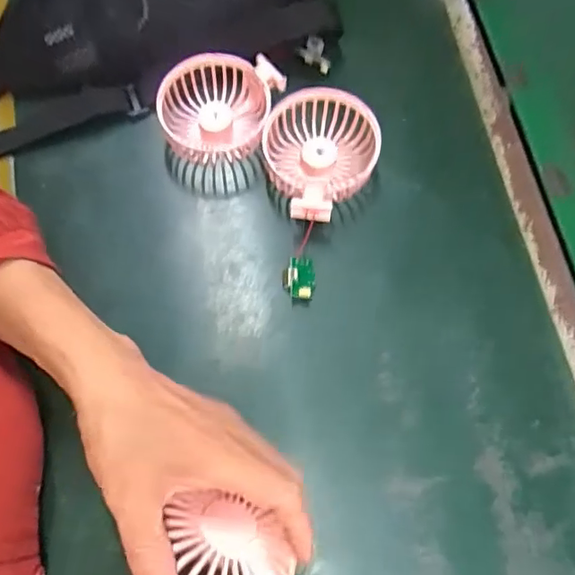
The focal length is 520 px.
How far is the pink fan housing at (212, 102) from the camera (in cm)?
43.2
